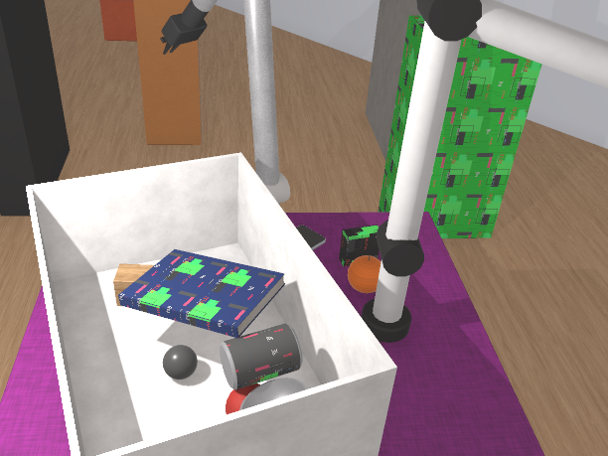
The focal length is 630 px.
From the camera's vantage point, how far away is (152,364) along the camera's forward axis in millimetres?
1068

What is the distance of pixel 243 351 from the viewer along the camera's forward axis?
0.914m

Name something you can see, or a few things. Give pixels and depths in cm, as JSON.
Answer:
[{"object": "book", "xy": [204, 292], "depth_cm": 101.1}, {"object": "can", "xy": [260, 356], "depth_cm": 91.7}, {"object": "ball", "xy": [180, 362], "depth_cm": 101.1}, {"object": "box", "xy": [358, 243], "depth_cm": 129.6}]

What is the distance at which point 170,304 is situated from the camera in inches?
38.86

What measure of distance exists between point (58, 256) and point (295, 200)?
5.317ft

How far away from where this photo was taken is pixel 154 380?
3.413 feet

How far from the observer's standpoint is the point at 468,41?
208.9 cm

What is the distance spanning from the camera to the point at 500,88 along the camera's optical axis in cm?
220.4

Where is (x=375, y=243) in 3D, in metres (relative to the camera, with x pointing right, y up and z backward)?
(0.149, -0.033, -1.311)

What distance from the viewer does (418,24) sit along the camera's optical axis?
213.7 cm

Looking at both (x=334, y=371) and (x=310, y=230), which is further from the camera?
(x=310, y=230)

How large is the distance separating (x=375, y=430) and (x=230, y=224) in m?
0.592

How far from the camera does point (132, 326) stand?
3.730 feet

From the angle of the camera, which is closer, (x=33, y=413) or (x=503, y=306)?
(x=33, y=413)

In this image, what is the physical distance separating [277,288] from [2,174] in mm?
1787

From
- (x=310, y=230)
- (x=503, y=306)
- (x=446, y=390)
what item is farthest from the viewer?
(x=503, y=306)

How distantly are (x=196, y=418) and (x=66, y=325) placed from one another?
1.059 feet

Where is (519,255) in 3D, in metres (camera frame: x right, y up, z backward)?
(0.865, -0.112, -2.516)
